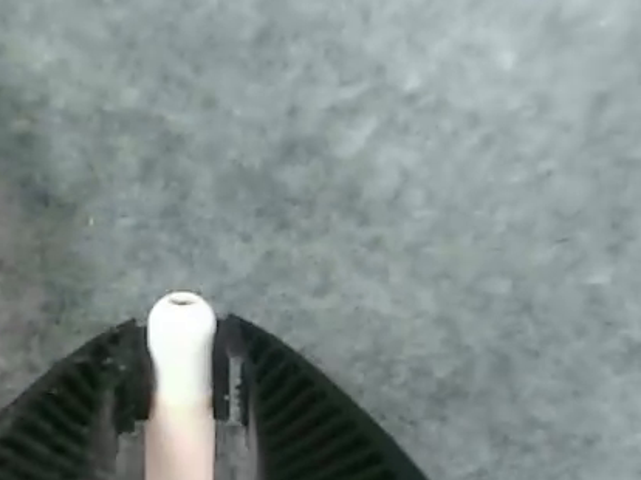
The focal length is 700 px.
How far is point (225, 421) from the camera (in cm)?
13.7
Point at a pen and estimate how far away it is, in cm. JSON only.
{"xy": [180, 414], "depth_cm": 12.5}
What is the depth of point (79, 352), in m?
0.12
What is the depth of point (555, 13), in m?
0.11
